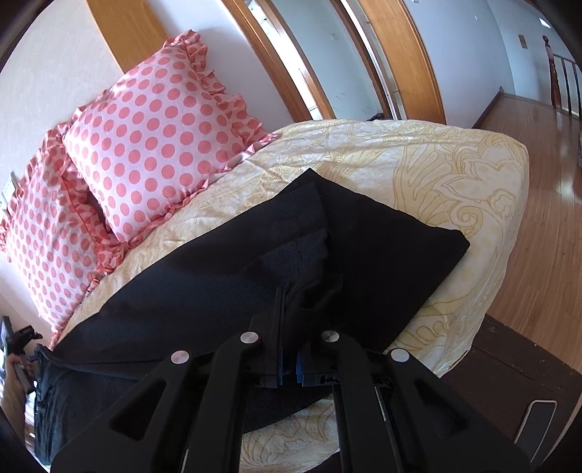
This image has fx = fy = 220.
distance from the spot at pixel (357, 90) to the cream patterned bed at (454, 174) is roughly 2.609 meters
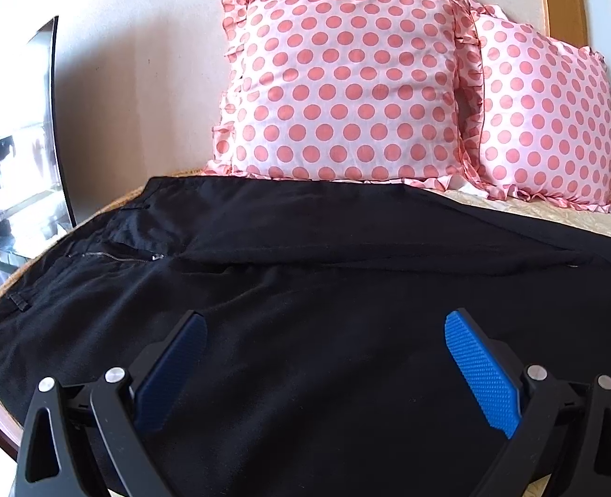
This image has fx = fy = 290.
distance from the spot at pixel (408, 394) to the spot at pixel (249, 111) is roughly 0.475 meters
